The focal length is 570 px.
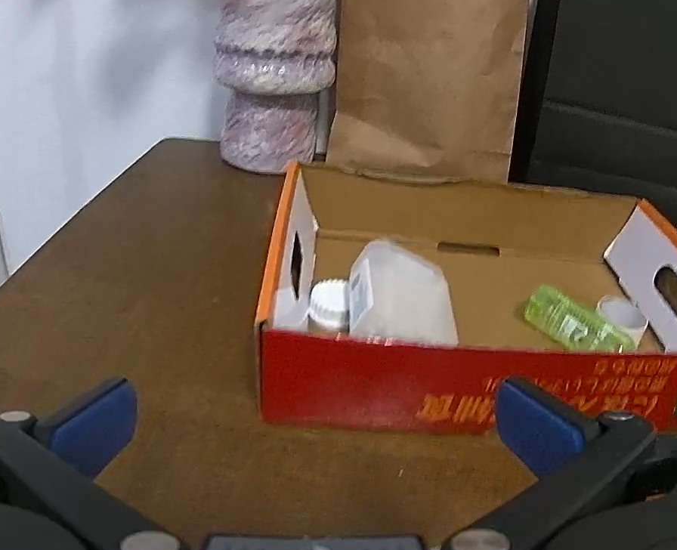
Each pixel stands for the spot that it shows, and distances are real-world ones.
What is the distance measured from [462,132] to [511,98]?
0.067 meters

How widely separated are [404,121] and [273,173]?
0.511ft

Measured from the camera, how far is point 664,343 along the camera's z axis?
1.304 ft

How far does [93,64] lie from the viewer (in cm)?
68.2

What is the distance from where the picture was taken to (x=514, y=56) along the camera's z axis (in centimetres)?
55.8

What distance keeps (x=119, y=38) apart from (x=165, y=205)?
30.0cm

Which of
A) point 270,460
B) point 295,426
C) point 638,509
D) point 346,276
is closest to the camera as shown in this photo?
point 638,509

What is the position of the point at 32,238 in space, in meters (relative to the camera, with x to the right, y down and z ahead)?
(-0.513, -0.056, 0.849)

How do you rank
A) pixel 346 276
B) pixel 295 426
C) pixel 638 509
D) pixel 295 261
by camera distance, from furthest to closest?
1. pixel 346 276
2. pixel 295 261
3. pixel 295 426
4. pixel 638 509

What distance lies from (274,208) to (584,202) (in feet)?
0.966

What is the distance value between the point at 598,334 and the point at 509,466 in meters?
0.124

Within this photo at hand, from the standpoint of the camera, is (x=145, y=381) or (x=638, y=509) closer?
(x=638, y=509)

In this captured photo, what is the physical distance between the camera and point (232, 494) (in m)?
0.268

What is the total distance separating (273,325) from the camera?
11.26 inches

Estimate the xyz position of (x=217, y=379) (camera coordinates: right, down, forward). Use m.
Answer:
(-0.074, 0.065, 0.338)

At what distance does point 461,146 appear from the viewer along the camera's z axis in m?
0.599

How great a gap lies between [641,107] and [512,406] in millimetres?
515

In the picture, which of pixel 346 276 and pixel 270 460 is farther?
pixel 346 276

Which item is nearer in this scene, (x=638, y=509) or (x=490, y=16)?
(x=638, y=509)

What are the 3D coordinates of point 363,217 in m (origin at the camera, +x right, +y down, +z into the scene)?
(0.022, -0.050, 0.492)

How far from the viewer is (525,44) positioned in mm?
556

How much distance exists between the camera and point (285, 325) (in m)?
0.320

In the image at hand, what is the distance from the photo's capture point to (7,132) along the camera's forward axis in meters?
0.750
